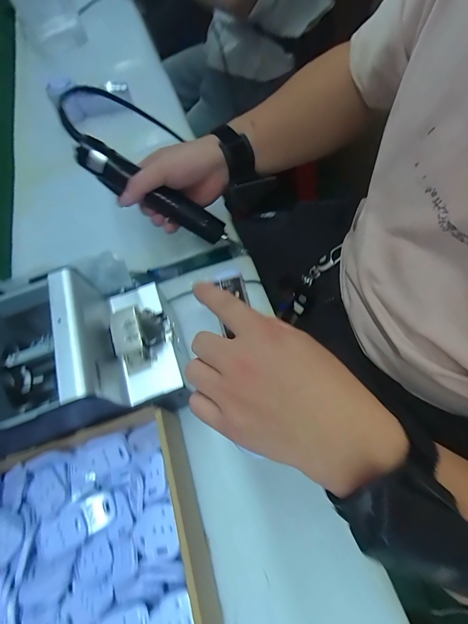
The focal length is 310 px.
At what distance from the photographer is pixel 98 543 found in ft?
0.939

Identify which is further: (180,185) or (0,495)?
(180,185)

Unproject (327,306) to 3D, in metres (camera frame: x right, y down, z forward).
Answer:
(0.135, -0.008, 0.446)

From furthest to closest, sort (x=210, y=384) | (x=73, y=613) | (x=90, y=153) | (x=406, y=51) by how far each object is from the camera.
(x=90, y=153) > (x=406, y=51) > (x=73, y=613) > (x=210, y=384)

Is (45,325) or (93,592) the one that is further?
(45,325)

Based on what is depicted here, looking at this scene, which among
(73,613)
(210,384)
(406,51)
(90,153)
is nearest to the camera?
(210,384)

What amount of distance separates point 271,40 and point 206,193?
1.860ft

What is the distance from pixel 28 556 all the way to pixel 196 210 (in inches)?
15.28

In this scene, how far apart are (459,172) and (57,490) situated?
43.7cm

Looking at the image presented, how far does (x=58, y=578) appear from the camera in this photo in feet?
0.847

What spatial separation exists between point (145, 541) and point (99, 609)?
65 millimetres

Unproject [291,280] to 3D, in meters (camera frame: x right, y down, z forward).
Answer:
(0.118, -0.064, 0.637)

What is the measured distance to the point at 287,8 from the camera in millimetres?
632

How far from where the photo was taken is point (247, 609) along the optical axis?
266mm

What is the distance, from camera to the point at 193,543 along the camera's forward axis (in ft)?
0.884

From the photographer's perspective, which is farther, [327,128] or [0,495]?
[327,128]

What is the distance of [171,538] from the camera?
0.266 meters

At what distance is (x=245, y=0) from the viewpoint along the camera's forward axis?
491 millimetres

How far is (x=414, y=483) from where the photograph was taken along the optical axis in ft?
0.514

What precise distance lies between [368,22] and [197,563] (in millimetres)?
561

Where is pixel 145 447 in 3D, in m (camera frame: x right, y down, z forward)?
(-0.087, 0.133, 0.302)

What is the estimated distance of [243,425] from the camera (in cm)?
20.5

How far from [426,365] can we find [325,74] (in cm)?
35.5
